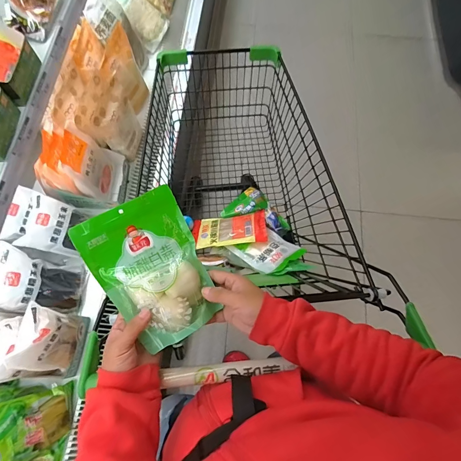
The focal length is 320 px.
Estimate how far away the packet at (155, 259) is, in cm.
43.8
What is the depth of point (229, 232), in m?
0.985
